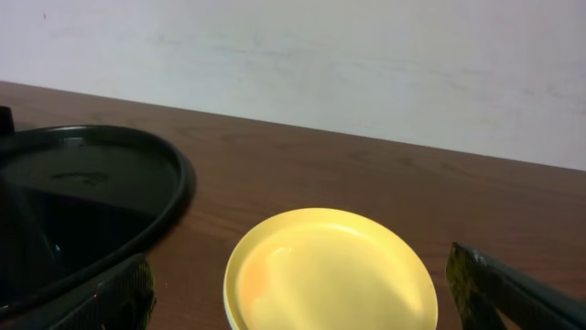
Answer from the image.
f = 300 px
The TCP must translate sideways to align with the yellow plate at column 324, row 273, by 3.3 centimeters to the right.
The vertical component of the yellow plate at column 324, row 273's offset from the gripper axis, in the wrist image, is 15.1 centimeters down.
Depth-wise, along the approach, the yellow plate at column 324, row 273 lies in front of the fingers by 15.2 centimeters.
